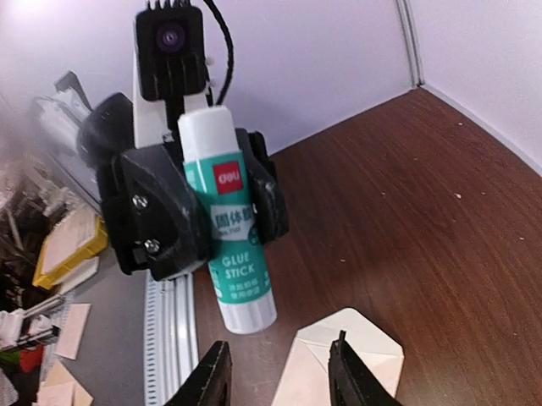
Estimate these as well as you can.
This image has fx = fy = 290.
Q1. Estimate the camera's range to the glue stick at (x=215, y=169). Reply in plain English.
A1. Roughly 82 millimetres.

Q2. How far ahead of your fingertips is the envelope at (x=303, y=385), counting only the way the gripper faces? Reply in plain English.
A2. About 149 millimetres.

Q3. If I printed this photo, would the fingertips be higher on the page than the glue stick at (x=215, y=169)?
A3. No.

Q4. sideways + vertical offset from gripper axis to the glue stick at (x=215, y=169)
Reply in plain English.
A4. In gripper coordinates, pointing the fingers straight at the glue stick at (x=215, y=169) calls for a shift of 19 millimetres left and 62 millimetres up.

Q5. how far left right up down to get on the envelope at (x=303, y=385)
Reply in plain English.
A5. 37 millimetres right and 285 millimetres down should do it.

